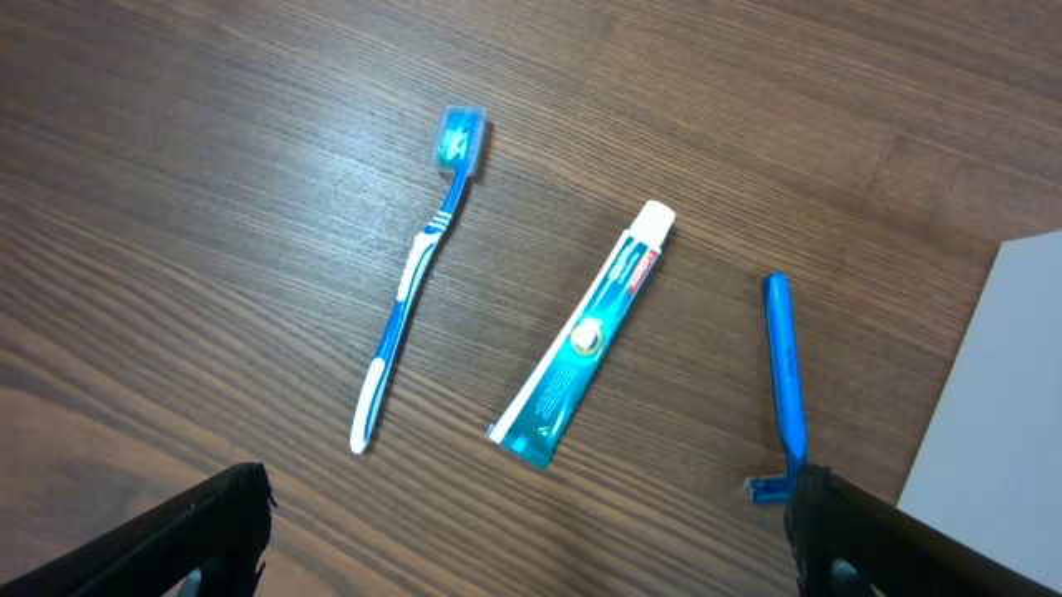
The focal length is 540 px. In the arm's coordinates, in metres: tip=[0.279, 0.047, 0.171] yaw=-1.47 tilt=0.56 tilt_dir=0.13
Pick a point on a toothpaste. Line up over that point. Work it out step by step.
Toothpaste: pixel (528, 428)
Going straight down, the gripper lands at: (536, 404)
Offset right in the picture ≈ -0.004 m
Offset up in the picture ≈ -0.012 m
Picture right, in the arm's axes = (cos(yaw), sin(yaw)) = (cos(-1.47), sin(-1.47)) = (0.101, -0.995)
Picture up, in the arm's axes = (-sin(yaw), cos(yaw)) = (0.995, 0.101)
Move = offset right * picture right + offset up * picture up = -0.004 * (0.101, -0.995) + (-0.012) * (0.995, 0.101) = (-0.012, 0.003) m
New position = tip + move = (0.279, 0.047) + (-0.012, 0.003) = (0.267, 0.050) m
Length of the move = sqrt((-0.012)^2 + 0.003^2) = 0.012 m
Lined up before moving (within 0.02 m)? 0.012 < 0.02, so yes
